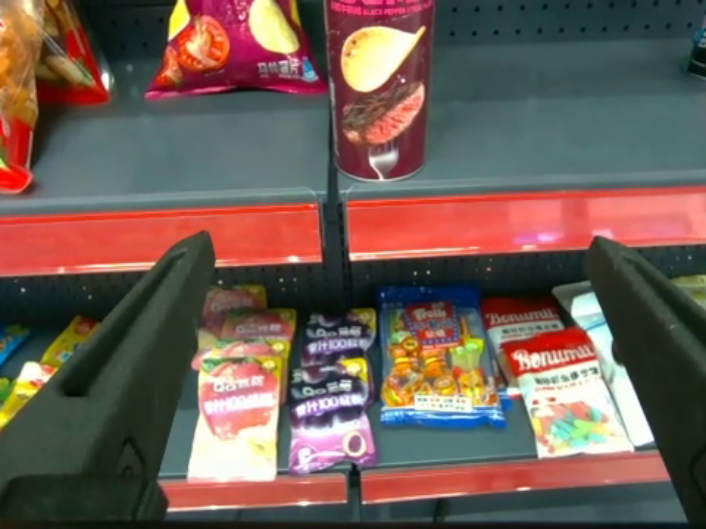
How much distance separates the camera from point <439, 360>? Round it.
Point <439, 360> has a depth from the camera of 67cm.
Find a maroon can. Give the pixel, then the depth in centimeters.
<380, 88>, 29cm
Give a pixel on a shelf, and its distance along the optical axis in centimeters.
<191, 162>, 36cm
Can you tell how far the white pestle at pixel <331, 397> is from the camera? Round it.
There isn't a white pestle in this view.
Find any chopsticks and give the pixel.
The camera can't see the chopsticks from here.
